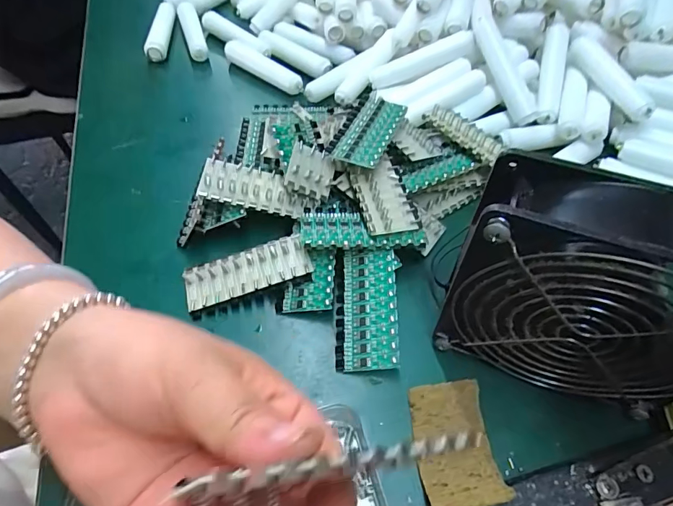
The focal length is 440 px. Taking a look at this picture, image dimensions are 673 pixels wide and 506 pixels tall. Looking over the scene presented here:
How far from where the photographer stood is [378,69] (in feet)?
1.203

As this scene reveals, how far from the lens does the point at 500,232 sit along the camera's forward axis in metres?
0.163

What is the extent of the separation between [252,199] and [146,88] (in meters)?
0.204

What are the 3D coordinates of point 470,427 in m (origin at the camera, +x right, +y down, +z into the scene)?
(0.069, 0.090, 0.230)

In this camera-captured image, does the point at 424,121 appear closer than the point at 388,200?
No

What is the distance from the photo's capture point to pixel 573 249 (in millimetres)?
161

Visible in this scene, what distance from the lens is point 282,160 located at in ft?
0.949

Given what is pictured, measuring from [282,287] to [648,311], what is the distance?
7.27 inches

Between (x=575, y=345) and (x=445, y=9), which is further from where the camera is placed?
(x=445, y=9)

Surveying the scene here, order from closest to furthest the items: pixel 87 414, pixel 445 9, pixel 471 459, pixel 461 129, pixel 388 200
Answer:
pixel 87 414
pixel 471 459
pixel 388 200
pixel 461 129
pixel 445 9

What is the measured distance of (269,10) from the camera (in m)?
0.405

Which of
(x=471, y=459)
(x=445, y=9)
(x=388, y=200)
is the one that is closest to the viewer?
(x=471, y=459)

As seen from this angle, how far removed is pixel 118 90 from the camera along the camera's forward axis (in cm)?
40.2

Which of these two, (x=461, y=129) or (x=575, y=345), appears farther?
(x=461, y=129)

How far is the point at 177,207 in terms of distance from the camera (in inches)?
12.63

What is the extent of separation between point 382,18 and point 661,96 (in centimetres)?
22.2

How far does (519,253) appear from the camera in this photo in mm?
172

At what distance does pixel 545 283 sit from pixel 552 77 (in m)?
0.242

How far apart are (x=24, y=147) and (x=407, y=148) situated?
57.14 inches

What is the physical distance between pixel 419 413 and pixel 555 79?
28.0cm

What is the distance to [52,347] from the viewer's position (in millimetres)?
166

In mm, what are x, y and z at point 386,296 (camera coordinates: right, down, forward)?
(29, 25, 260)

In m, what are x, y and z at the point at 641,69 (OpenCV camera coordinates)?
(0.218, -0.131, 0.318)
